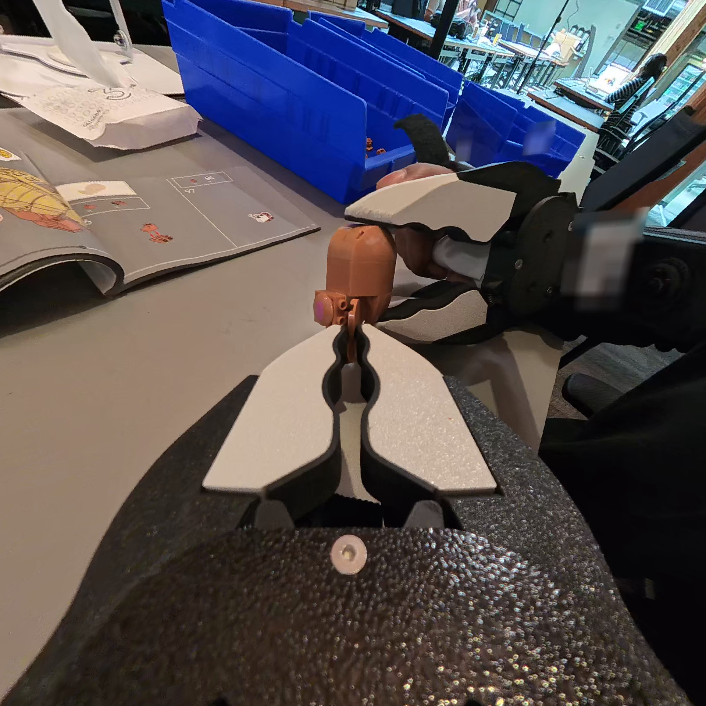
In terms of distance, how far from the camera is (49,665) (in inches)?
1.61

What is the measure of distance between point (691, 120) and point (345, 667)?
1.228 metres

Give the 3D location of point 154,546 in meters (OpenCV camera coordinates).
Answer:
(-0.036, 0.035, 0.053)

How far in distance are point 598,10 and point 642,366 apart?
220.39 inches

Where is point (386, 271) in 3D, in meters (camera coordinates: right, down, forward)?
(0.016, -0.040, 0.145)

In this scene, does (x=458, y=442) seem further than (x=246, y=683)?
Yes

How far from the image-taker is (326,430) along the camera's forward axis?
7.6cm

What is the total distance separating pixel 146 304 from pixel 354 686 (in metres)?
0.231

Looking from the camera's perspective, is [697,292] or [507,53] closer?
[697,292]

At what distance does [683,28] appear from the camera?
3.468m

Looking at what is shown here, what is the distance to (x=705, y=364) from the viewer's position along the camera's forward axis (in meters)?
0.232

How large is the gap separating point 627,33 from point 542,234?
685.2 centimetres

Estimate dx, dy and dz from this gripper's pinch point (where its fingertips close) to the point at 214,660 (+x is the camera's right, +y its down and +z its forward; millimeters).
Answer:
(-17, 51, -104)

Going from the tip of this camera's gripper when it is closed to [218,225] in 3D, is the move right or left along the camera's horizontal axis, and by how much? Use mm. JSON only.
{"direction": "left", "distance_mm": 121}

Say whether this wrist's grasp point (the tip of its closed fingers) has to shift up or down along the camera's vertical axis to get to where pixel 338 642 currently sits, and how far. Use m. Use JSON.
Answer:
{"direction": "down", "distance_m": 0.050}

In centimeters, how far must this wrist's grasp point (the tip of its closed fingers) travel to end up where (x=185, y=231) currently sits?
19.7

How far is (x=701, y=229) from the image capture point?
64.2cm

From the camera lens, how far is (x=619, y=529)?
0.189 m

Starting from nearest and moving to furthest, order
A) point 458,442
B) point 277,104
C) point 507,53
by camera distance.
1. point 458,442
2. point 277,104
3. point 507,53

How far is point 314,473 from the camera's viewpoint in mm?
68

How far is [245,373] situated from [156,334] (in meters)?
0.063

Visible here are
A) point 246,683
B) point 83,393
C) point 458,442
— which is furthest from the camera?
point 83,393

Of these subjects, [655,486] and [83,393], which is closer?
[83,393]

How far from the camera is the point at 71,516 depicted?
0.428 feet

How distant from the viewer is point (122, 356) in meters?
0.177

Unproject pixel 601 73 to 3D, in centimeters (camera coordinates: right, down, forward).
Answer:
(337.7, -379.1, 402.1)

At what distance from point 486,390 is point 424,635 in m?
0.224
